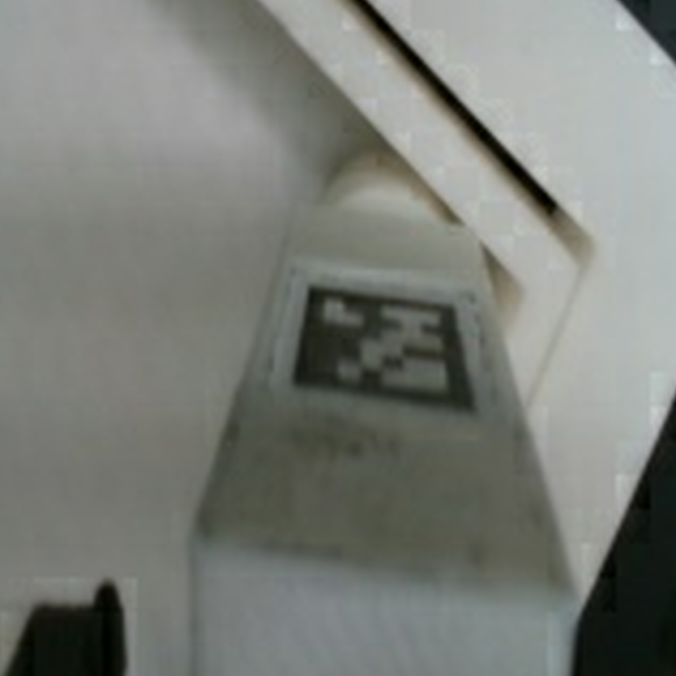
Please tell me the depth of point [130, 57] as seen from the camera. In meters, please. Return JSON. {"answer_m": 0.142}
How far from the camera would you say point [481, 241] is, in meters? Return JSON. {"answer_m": 0.114}
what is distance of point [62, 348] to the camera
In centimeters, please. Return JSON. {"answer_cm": 15.5}
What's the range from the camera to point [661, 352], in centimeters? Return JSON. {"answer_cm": 11.3}
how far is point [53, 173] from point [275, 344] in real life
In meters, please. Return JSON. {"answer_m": 0.090}
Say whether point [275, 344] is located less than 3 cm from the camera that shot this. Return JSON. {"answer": false}
